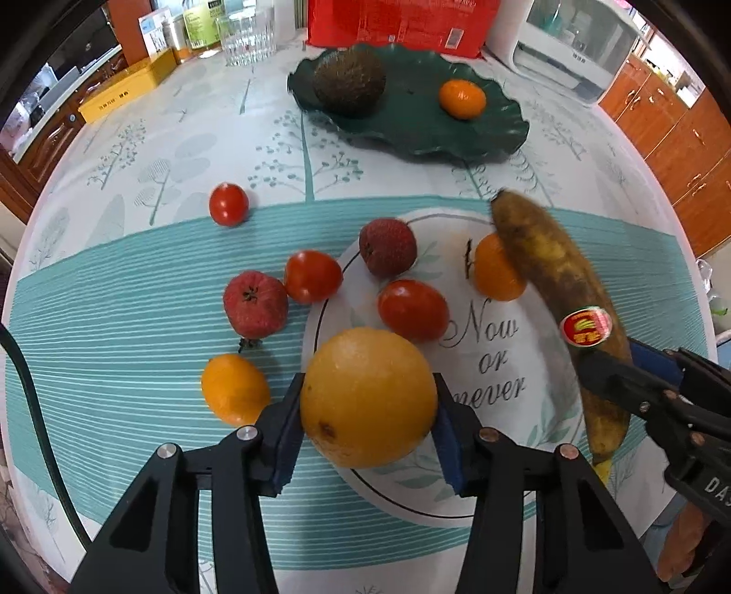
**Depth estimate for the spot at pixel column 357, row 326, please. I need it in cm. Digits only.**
15.3

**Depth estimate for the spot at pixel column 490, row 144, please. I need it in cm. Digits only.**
19.2

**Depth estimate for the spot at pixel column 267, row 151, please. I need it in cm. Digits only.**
19.0

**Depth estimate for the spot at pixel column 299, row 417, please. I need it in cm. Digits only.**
9.3

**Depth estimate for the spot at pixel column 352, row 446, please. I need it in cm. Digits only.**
8.0

